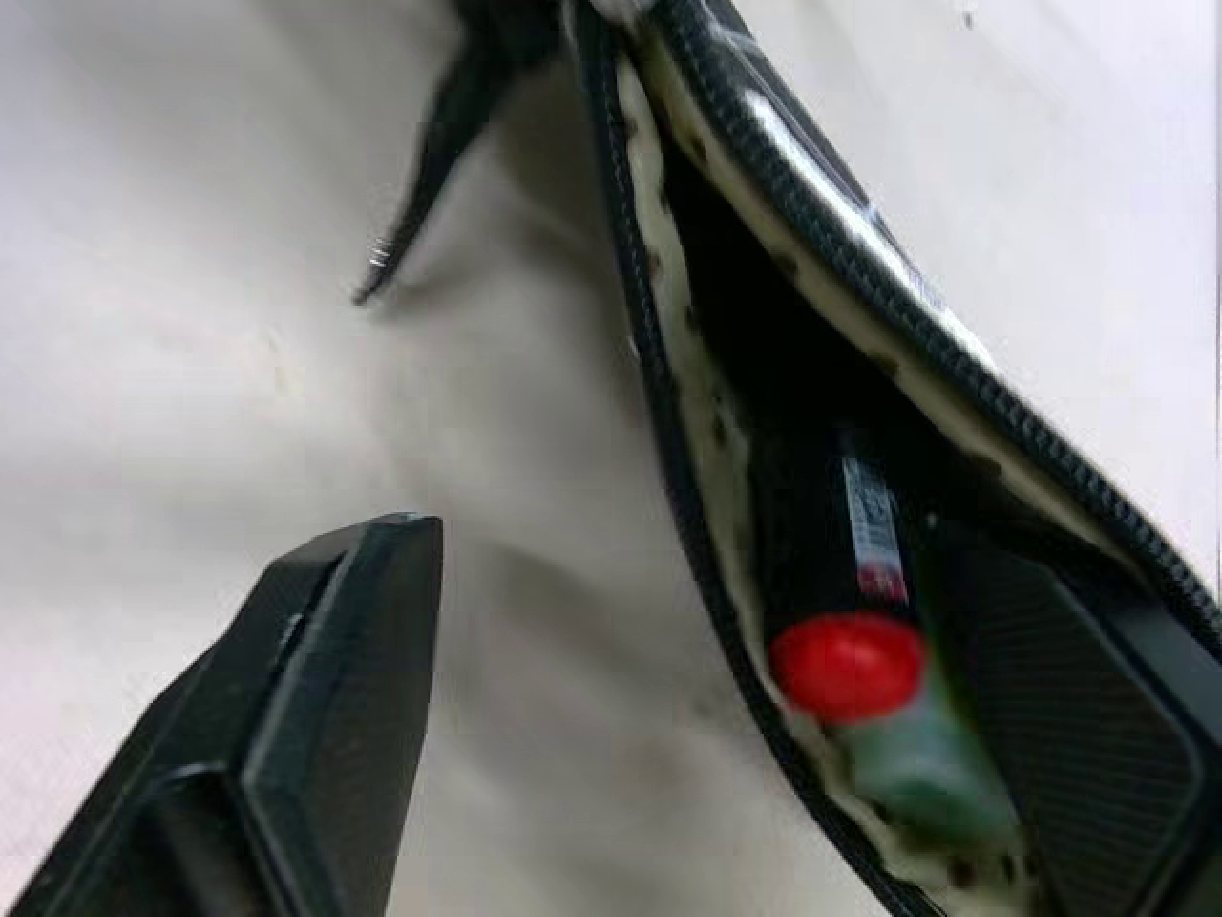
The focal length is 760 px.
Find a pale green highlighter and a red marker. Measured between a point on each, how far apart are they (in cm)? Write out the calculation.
Pale green highlighter: pixel (919, 767), depth ≈ 8.7 cm
Red marker: pixel (841, 633), depth ≈ 8.4 cm
Gap in the image plane ≈ 1.9 cm
Depth gap = 8.7 − 8.4 = 0.3 cm
Total distance = √(gap in the image plane² + depth gap²) = √(1.9² + 0.3²) = 1.9 cm
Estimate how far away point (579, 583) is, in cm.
13.4
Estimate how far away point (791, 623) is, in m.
0.087
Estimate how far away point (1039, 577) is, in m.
0.072
